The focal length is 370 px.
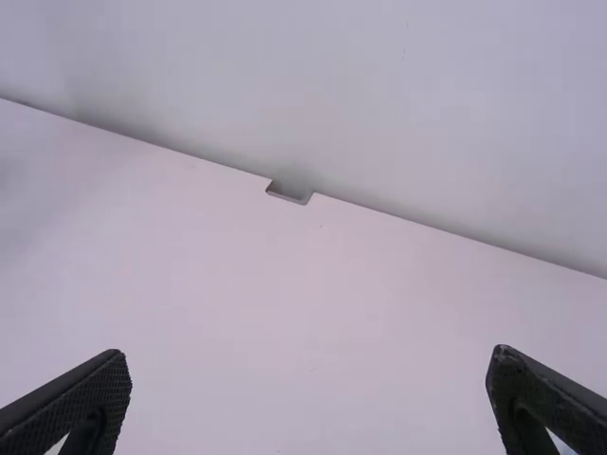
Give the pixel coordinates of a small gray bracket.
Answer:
(290, 193)

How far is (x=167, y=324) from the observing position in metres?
0.390

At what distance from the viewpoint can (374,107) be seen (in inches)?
16.98

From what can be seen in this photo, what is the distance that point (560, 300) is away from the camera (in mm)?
420

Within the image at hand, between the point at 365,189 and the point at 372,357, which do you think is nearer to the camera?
the point at 372,357

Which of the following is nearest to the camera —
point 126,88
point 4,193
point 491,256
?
point 491,256

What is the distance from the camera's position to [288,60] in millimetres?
432

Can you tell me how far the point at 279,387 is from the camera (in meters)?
0.349

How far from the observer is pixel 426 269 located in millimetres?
446

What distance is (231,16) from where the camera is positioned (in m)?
0.422

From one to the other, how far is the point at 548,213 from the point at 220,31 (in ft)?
1.462

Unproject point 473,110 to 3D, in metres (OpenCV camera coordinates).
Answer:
(0.178, -0.128, 0.388)

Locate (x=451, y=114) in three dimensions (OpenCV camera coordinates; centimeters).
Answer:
(15.9, -12.7, 40.1)

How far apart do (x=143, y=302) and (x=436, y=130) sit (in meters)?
0.379

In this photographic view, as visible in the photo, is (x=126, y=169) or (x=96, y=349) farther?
(x=126, y=169)

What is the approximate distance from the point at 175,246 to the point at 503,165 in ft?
1.302

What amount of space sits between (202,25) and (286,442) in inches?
18.14

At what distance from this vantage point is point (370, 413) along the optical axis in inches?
13.18
